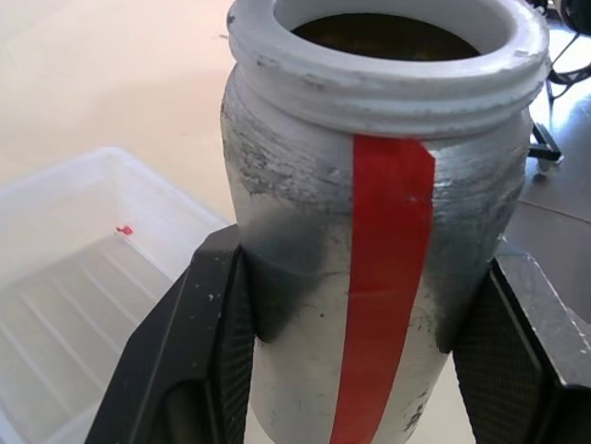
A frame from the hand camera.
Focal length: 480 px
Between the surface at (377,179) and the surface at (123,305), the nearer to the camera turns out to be the surface at (377,179).
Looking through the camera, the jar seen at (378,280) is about 6 cm away.
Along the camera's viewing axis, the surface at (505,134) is 6 cm out.
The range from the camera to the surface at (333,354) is 8 cm.
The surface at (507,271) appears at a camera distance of 7 cm.
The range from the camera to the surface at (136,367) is 6 cm.
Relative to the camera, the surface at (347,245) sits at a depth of 6 cm.
